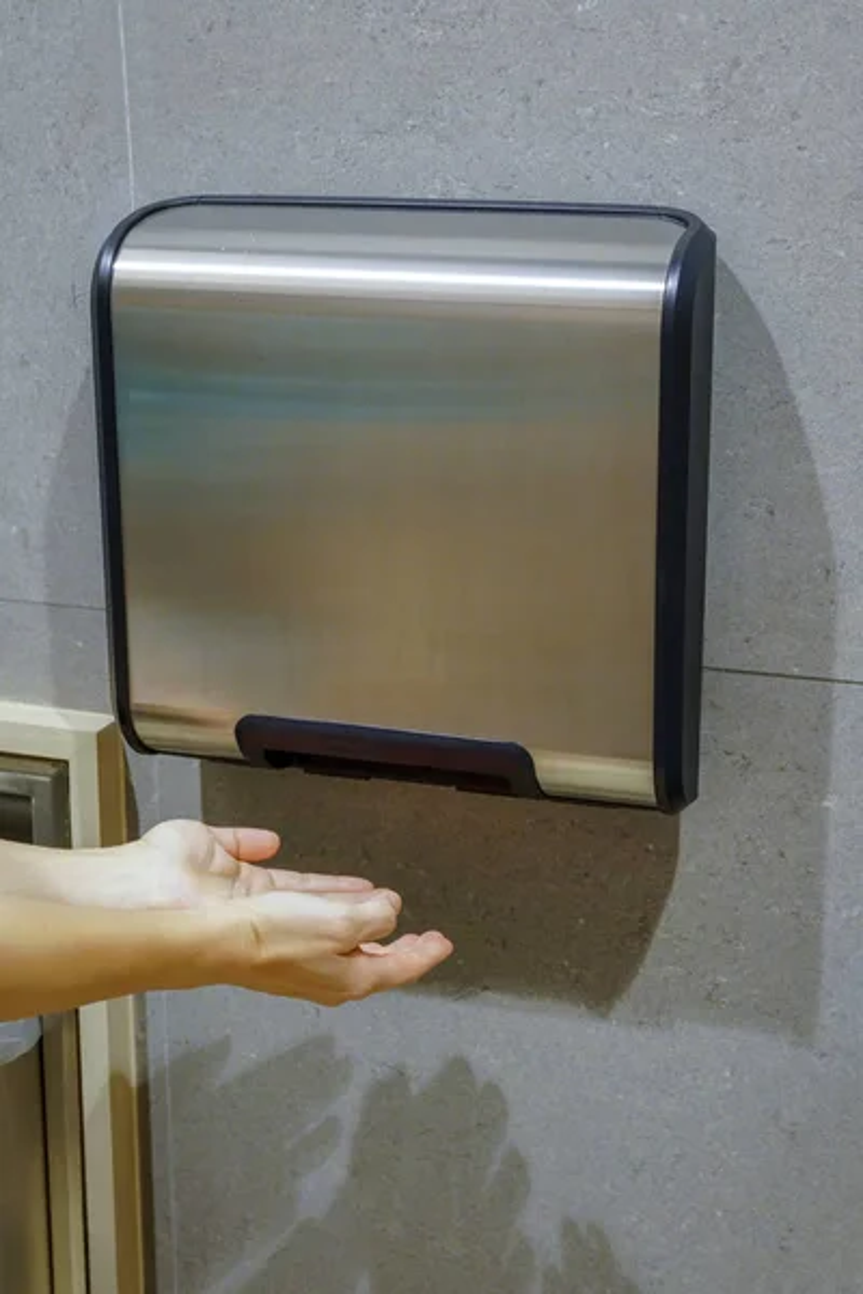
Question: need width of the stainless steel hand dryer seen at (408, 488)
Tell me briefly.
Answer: 0.34 m wide.

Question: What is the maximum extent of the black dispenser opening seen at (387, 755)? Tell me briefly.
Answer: Maybe 0.17 m.

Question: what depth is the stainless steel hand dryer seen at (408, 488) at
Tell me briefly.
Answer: Estimated at 1.49 m.

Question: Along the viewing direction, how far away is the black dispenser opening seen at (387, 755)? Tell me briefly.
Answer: Somewhere near 1.54 m.

